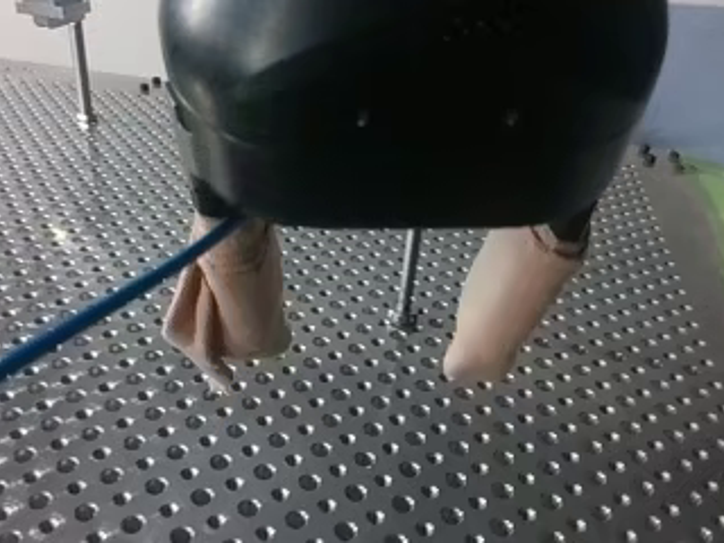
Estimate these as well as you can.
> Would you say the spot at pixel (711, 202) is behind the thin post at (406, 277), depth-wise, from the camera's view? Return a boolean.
true
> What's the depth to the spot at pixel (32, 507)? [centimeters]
26.6
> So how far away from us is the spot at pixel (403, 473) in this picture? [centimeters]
30.0
